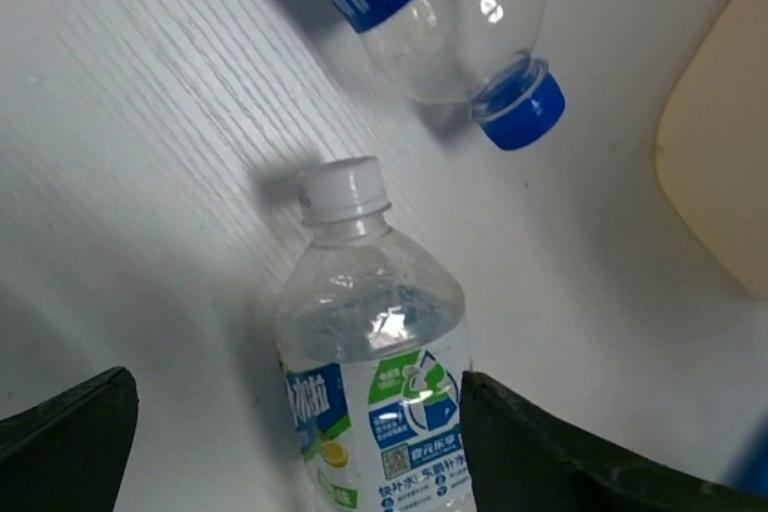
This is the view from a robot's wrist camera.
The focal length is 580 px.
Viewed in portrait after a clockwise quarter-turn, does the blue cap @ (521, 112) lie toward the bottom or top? bottom
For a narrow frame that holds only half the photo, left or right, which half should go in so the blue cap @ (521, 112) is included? right
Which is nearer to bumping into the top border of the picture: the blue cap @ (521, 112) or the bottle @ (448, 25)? the bottle
